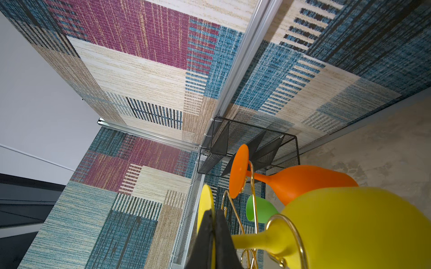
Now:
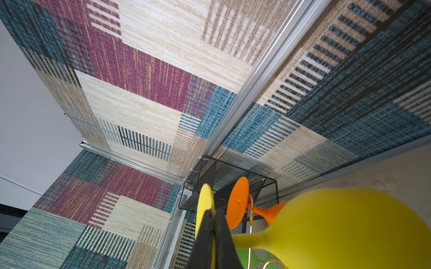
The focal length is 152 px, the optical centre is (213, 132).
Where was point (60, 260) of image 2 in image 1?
[101, 221]
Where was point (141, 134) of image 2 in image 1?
[150, 103]
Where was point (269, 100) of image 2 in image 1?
[285, 35]
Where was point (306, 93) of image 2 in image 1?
[335, 15]
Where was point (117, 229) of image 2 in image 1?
[144, 195]
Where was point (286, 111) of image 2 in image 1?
[308, 48]
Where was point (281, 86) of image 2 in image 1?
[301, 11]
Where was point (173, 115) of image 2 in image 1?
[178, 75]
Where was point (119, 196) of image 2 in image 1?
[141, 166]
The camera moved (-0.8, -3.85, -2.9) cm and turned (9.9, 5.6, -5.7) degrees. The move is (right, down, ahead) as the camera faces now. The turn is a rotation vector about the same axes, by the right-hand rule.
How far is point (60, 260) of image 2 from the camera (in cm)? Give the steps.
Same point in image 1: (101, 221)
Lens distortion: small, but non-square pixels can throw off triangulation
Depth by eye ≈ 56.9 cm
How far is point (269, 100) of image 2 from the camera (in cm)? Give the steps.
Same point in image 1: (285, 35)
Lens distortion: small, but non-square pixels can throw off triangulation
Depth by eye ≈ 37.2 cm
